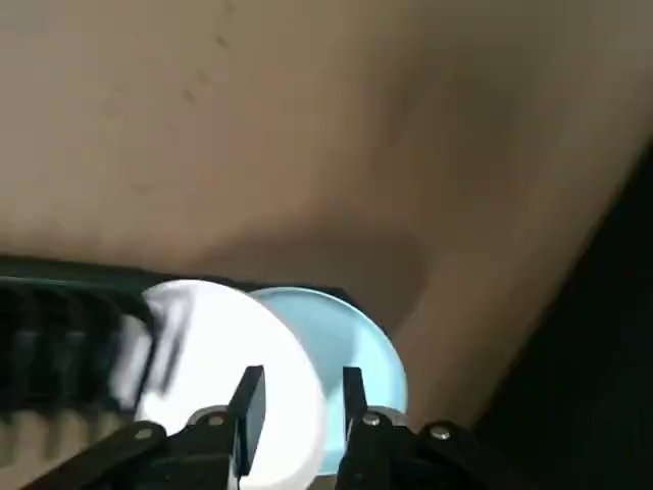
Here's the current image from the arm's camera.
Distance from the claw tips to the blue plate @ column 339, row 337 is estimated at 20 centimetres.
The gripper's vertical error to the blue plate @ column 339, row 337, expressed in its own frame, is 5 centimetres down.
